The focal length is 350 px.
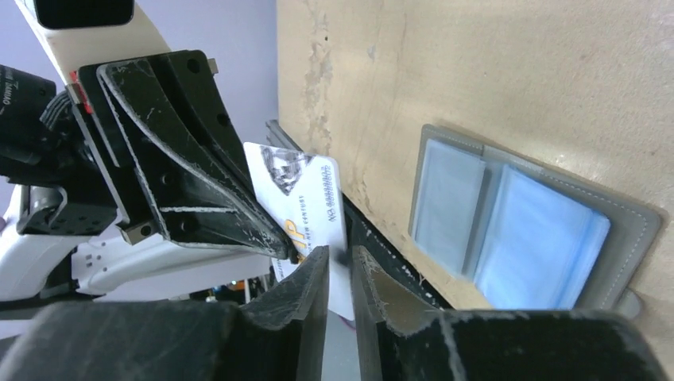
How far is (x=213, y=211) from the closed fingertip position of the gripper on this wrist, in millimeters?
78

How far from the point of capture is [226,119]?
19.5 cm

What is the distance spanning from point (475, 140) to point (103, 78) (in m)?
0.218

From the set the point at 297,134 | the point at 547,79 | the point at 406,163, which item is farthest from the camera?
the point at 297,134

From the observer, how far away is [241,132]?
71.9 cm

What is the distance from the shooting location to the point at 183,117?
0.186 meters

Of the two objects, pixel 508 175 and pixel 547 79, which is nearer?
pixel 547 79

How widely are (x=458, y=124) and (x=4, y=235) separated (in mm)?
404

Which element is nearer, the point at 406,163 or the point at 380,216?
the point at 406,163

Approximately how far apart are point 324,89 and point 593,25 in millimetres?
336

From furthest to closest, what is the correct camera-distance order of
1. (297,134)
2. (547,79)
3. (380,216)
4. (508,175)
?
(297,134) > (380,216) > (508,175) > (547,79)

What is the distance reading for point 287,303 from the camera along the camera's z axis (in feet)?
0.266

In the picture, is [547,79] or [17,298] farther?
[17,298]

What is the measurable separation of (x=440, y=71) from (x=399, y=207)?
135mm

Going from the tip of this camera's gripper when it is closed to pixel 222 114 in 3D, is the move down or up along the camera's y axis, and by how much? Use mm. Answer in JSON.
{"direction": "up", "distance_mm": 71}

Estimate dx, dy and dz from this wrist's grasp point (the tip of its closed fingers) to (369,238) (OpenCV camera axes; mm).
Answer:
(32, 24, 257)

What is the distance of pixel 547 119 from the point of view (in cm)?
19.1

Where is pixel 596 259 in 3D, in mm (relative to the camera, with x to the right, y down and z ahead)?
(123, 31, 166)

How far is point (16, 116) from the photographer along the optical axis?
0.197 metres

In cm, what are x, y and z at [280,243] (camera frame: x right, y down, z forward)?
(-3.0, 2.3, 16.7)

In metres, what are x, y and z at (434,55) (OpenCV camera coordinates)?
(0.070, -0.108, 0.263)

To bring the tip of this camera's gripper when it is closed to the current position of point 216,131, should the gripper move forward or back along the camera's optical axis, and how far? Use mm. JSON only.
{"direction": "forward", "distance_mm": 37}

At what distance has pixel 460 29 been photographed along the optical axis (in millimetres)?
236

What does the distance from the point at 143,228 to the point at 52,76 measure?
51.9 centimetres

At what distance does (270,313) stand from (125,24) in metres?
0.180

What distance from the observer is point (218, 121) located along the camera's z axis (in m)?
0.193

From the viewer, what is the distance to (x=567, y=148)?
183 mm
